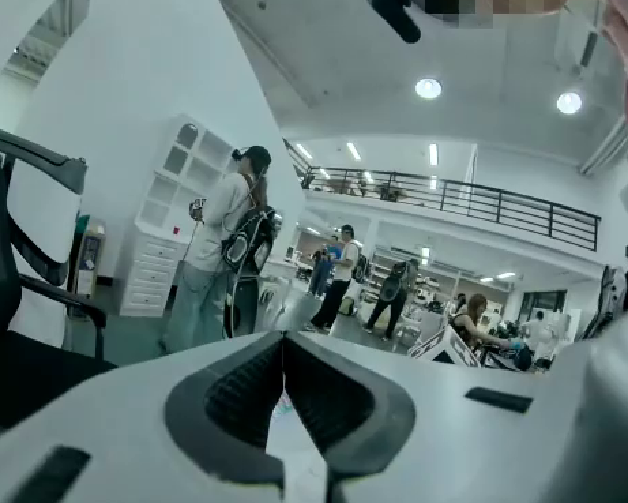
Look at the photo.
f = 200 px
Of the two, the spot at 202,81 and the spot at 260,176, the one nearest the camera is the spot at 260,176.
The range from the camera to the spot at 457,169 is 5.93 m.
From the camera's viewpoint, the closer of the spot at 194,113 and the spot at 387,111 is the spot at 194,113.
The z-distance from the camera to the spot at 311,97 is 5.40 m.
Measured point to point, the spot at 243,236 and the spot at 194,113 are 1.60 m apart.
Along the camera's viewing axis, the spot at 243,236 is 1.09 m out.
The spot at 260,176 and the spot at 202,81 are 1.54 m apart.
